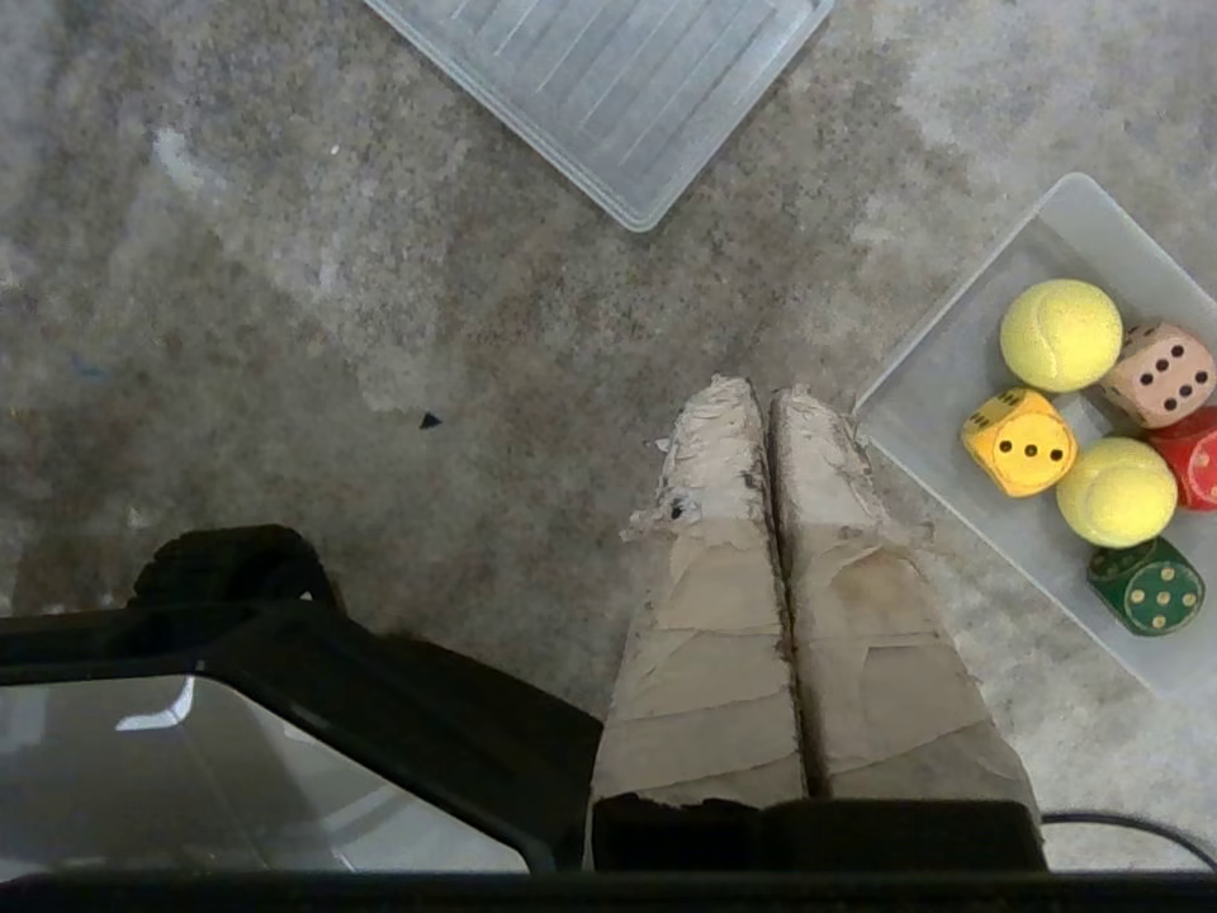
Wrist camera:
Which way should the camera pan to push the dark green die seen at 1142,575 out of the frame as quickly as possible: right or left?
Left.
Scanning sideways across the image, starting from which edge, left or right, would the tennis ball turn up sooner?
Right.
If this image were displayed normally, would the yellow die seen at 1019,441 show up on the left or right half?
Right.
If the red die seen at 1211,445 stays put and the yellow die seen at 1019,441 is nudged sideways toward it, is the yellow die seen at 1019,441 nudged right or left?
Right.
